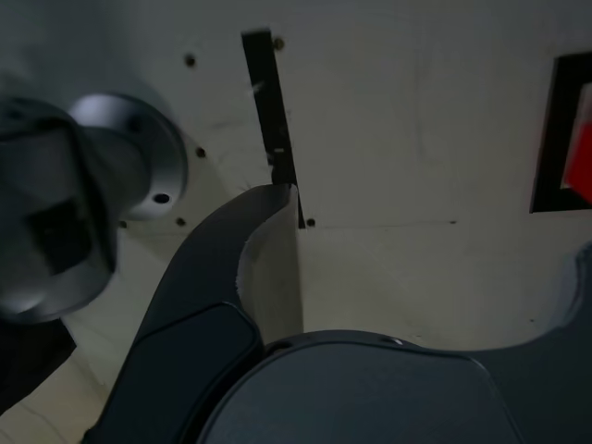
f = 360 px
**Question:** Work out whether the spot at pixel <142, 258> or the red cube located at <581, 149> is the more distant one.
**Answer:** the spot at pixel <142, 258>

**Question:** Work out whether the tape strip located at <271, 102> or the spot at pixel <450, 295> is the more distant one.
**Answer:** the spot at pixel <450, 295>

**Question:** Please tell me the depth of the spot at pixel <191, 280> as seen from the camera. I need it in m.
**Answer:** approx. 0.080m

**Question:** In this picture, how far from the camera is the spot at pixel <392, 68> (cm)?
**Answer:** approx. 23.3cm

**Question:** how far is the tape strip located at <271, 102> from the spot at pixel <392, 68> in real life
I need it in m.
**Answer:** approx. 0.084m

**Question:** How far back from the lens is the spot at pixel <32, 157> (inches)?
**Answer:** approx. 6.9in

